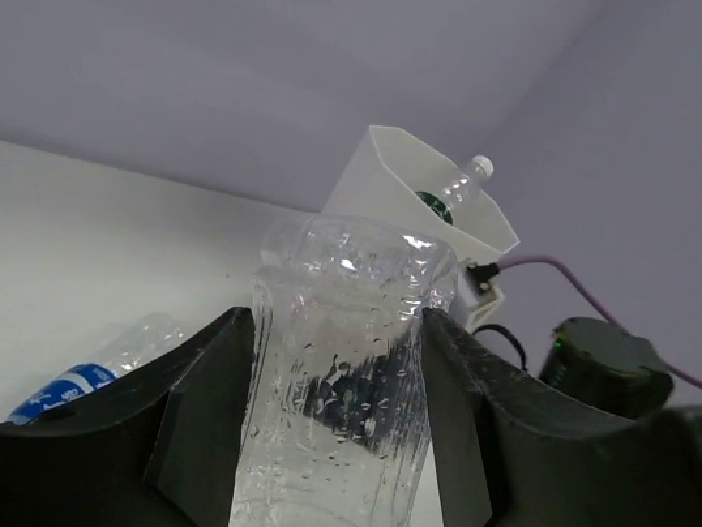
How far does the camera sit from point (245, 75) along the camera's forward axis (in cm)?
71.9

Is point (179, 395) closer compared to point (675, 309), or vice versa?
point (179, 395)

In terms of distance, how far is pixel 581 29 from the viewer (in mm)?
913

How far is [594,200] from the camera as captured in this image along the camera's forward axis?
0.85 metres

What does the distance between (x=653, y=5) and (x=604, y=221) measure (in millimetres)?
357

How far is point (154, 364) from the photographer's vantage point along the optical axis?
0.10m

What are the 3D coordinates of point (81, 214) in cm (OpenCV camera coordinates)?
(-33.0, -6.0, 62.5)

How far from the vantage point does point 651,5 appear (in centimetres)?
81.4

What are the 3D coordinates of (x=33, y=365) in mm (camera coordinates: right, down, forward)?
(-285, 92, 457)

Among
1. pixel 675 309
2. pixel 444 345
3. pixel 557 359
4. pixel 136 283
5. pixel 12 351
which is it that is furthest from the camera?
pixel 675 309

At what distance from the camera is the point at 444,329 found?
0.12 meters

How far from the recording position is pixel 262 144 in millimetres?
819

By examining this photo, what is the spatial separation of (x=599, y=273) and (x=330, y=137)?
500 millimetres

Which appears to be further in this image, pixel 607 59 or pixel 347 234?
pixel 607 59

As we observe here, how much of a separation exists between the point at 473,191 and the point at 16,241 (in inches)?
21.15

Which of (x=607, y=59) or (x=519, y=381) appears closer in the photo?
(x=519, y=381)

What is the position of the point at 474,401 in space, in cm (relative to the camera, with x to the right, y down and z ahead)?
(2.0, 2.2, 8.2)

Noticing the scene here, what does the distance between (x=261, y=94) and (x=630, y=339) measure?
0.61m

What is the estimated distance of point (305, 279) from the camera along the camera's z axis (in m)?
0.14

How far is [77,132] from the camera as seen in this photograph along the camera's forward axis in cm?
68.0

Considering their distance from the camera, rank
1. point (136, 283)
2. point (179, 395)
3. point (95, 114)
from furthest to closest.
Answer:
point (95, 114) > point (136, 283) > point (179, 395)

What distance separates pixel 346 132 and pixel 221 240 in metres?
0.29

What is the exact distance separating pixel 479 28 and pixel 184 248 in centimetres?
58.1
